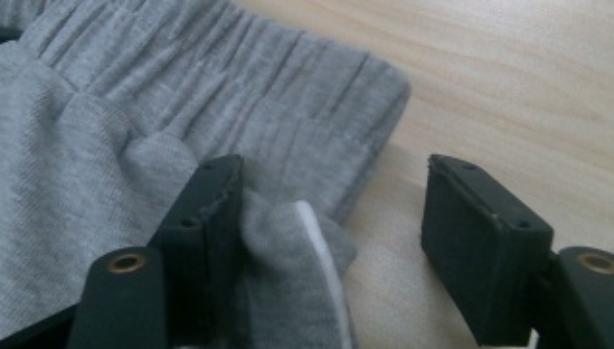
Compute the norm of the vector from point <51, 114> to the white strip at <324, 261>.
Answer:
Approx. 7.5 centimeters
How far is point <568, 319> from point <74, 128>?
Answer:
Approx. 10.5 centimeters
What's the spatial distance between point <428, 72> and point <507, 6>?
Answer:
Approx. 3.7 centimeters
If you stretched a string from point <372, 238> straight to point <303, 209>, how long would it be?
Answer:
Approx. 3.4 centimeters
